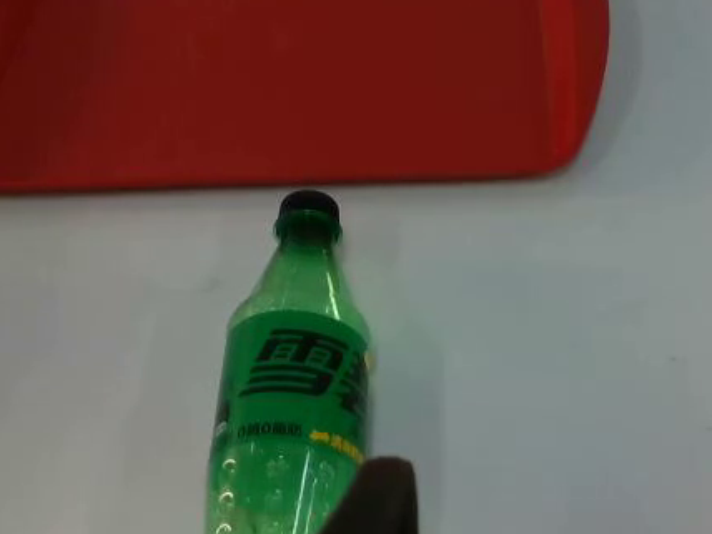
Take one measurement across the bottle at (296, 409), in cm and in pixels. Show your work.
Actual span ~ 5.6 cm
Opposite edges: (218, 399), (363, 419)
Span in the image = sqrt((363 - 218)**2 + (419 - 399)**2) = 146 px
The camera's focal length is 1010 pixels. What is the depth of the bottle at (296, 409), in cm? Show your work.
Depth = focal length * actual span / span in the image = 1010 * 5.6 / 146 = 38.7 cm
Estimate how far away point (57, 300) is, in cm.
49.5
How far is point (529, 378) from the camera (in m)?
0.453
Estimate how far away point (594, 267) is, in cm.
49.3
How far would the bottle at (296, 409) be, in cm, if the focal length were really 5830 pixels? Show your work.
Depth = focal length * actual span / span in the image = 5830 * 5.6 / 146 = 223.6 cm
